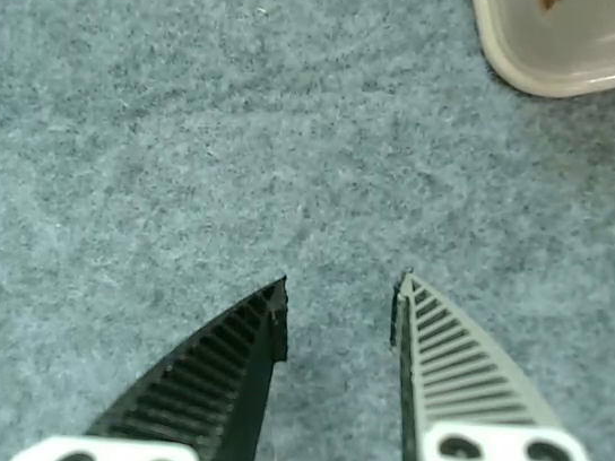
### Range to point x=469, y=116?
Roughly 12.5 cm.

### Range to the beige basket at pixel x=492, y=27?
Roughly 12.3 cm.

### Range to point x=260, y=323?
Roughly 11.1 cm.

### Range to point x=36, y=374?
Roughly 13.9 cm.

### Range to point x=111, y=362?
Roughly 13.6 cm.

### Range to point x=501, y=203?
Roughly 12.3 cm.

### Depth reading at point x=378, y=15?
Roughly 13.0 cm.

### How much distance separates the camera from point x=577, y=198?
Roughly 12.0 cm.

